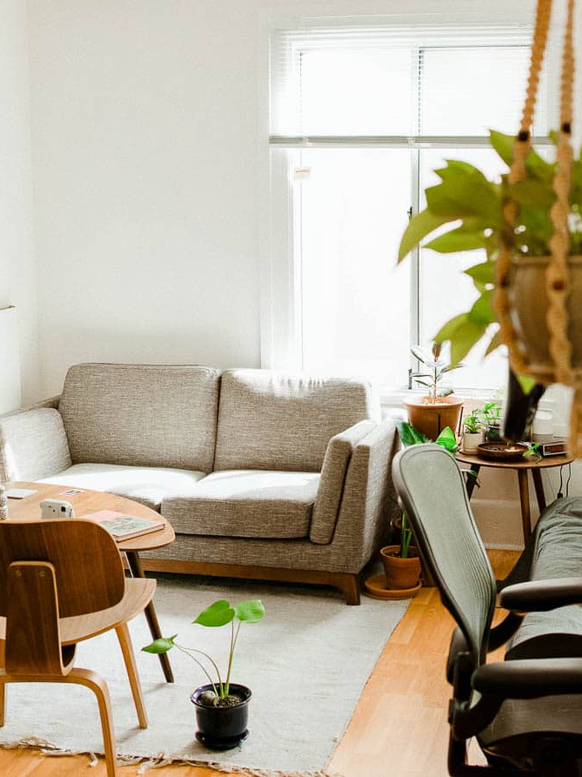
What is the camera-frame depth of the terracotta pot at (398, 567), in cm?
484.4
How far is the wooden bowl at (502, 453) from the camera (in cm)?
496.9
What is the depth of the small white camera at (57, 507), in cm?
375.7
